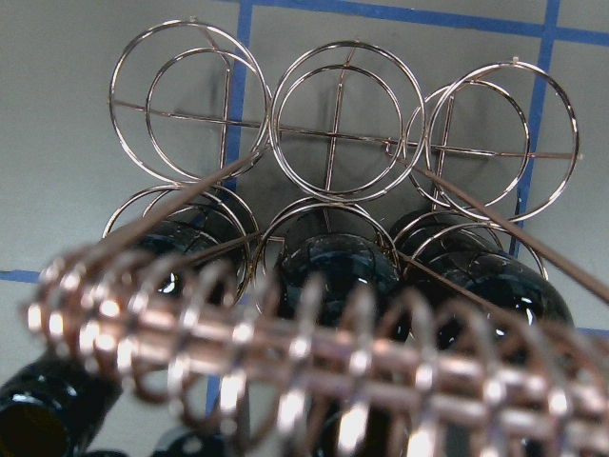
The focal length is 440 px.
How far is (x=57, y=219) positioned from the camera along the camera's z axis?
1.178ft

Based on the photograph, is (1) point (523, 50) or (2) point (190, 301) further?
(1) point (523, 50)

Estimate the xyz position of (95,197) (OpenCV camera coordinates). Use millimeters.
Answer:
(-174, -23, 357)

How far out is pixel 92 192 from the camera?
1.168 feet

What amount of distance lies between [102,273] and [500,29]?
0.339 meters

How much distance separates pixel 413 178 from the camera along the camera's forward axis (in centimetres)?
35.2

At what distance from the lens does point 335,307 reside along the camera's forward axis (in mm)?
165

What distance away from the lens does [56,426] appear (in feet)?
0.362

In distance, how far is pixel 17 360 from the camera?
377mm

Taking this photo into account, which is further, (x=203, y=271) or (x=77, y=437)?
(x=203, y=271)

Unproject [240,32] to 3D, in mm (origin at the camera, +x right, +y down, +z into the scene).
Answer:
(-54, -149, 339)

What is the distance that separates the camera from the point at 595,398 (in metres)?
0.105

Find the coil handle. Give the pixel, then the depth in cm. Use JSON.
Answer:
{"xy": [314, 352], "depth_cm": 11.6}

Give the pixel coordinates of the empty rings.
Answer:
(346, 119)

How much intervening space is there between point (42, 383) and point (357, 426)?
82 mm

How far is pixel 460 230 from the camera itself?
27.1 centimetres

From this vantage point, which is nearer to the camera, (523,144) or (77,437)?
(77,437)

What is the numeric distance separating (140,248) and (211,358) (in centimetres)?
9.2

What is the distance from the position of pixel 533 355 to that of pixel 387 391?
0.046 meters
